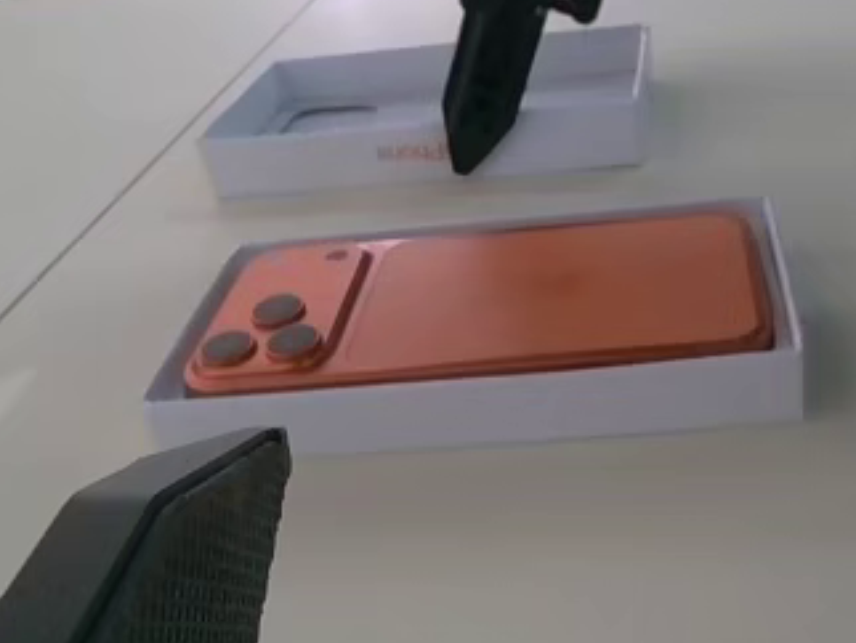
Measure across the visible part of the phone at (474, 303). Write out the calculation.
Actual size ≈ 15.5 cm
Opposite edges: (209, 325), (765, 280)
Size in pixels = sqrt((765 - 209)^2 + (325 - 280)^2) = 558 px
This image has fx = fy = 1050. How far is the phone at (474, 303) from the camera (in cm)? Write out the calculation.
Depth = focal length * actual size / size in pixels = 1050 * 15.5 / 558 = 29.2 cm
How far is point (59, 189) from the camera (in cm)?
47.1
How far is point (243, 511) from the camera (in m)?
0.092
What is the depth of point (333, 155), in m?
0.422
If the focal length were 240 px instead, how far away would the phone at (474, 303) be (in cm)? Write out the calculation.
Depth = focal length * actual size / size in pixels = 240 * 15.5 / 558 = 6.7 cm
